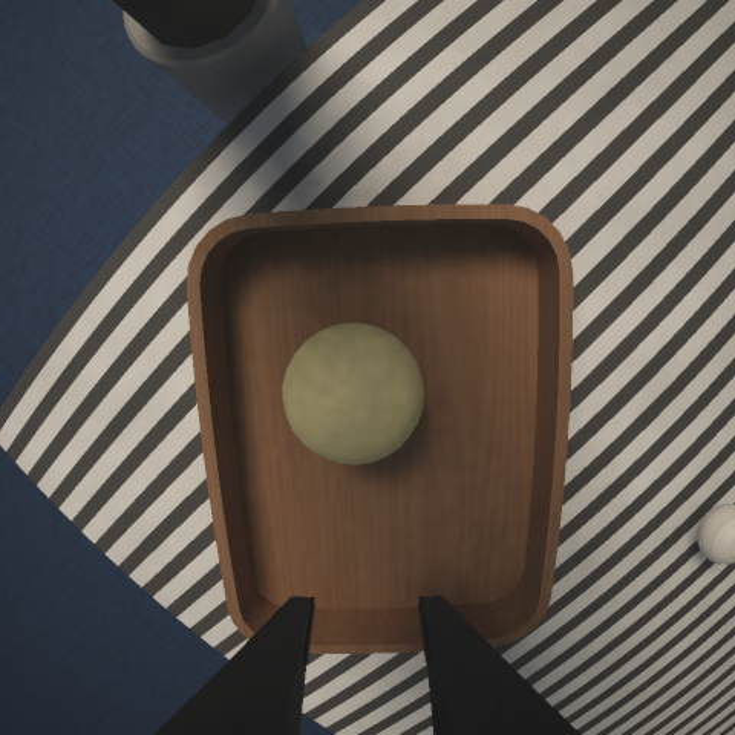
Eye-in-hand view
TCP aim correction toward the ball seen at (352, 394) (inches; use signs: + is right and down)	[-0.2, -1.6]
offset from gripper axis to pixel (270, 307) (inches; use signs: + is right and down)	[-2.0, -2.7]
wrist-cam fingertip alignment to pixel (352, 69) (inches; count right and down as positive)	[-0.3, -7.8]
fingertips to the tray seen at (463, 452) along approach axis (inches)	5.7
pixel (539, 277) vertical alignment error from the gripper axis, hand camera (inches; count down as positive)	-3.4
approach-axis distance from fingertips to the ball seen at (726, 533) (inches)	4.3
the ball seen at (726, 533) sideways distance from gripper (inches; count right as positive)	8.7
